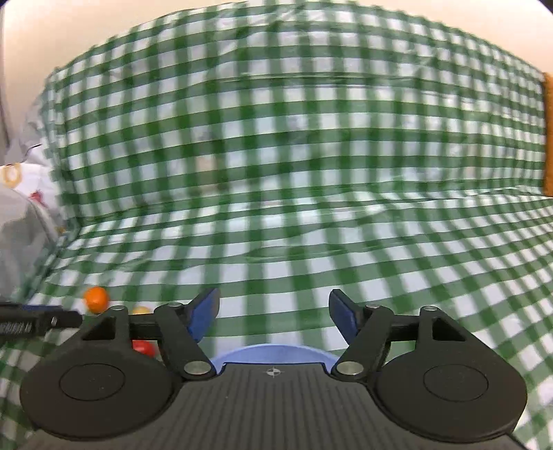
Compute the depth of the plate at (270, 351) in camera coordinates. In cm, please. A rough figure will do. The plate at (270, 351) sits about 24 centimetres away.
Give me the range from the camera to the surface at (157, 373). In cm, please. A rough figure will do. I'd estimate 5 centimetres.
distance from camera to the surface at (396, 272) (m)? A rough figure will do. I'd estimate 0.33 metres.
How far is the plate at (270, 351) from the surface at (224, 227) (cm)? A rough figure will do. About 26 centimetres apart.
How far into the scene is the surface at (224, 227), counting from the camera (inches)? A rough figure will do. Depth: 18 inches.
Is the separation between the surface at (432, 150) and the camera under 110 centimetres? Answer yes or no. Yes
